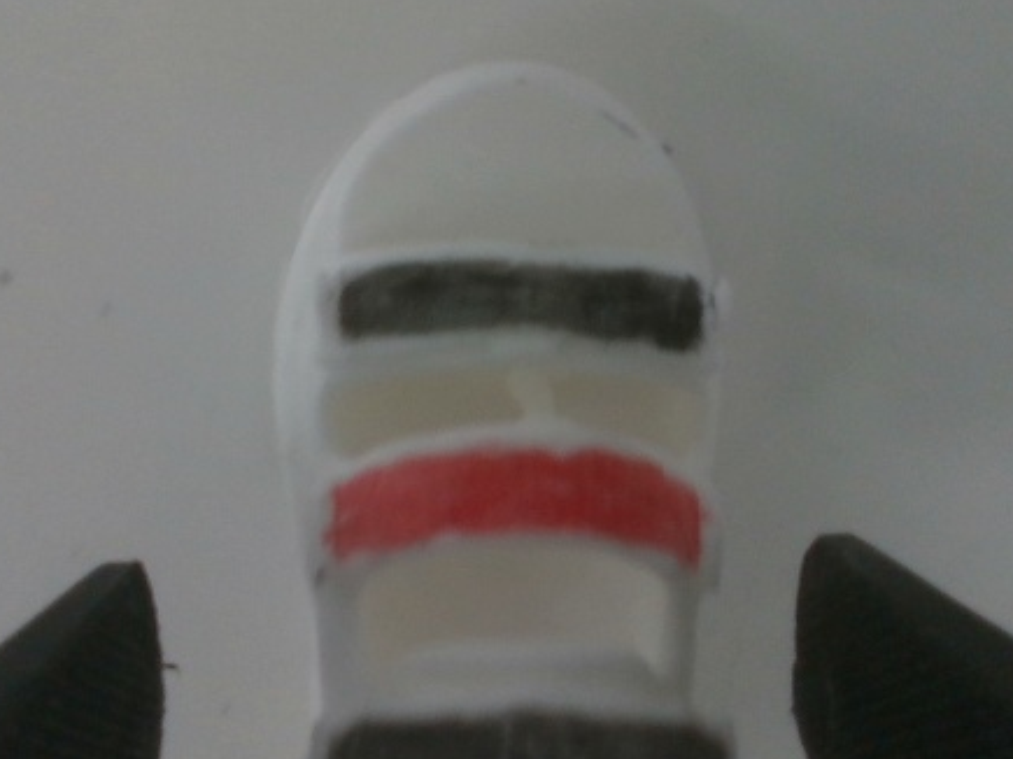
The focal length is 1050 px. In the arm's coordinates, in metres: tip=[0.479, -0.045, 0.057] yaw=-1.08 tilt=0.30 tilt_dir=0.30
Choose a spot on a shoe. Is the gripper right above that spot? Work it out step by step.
Shoe: at (511, 504)
Spot straight below the gripper: (498, 621)
Error right in the image ≈ 0.000 m
Error up in the image ≈ 0.017 m
Image right, in the arm's axes = (cos(yaw), sin(yaw)) = (cos(-1.08), sin(-1.08)) = (0.471, -0.882)
Image up, in the arm's axes = (-sin(yaw), cos(yaw)) = (0.882, 0.471)
Move = error right × image right + error up × image up = 0.000 × (0.471, -0.882) + 0.017 × (0.882, 0.471) = (0.015, 0.008) m
Target = tip + move = (0.479, -0.045) + (0.015, 0.008) = (0.494, -0.037) m
Length of the move = √(0.015² + 0.008²) = 0.017 m
Lined up (within 0.02 m)? 0.017 < 0.02, so yes
